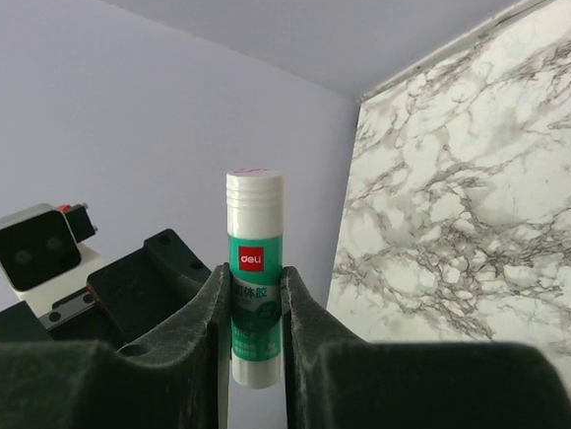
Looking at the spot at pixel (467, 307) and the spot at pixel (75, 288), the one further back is the spot at pixel (467, 307).
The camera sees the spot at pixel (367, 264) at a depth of 68.0 cm.
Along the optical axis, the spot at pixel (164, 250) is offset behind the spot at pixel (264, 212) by 11.0 cm.
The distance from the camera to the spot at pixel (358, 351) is 3.3 cm.
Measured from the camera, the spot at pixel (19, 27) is 62.1 cm away.
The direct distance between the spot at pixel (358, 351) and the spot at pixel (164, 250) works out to 22.3 cm.
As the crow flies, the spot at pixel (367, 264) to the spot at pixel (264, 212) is 57.8 cm.
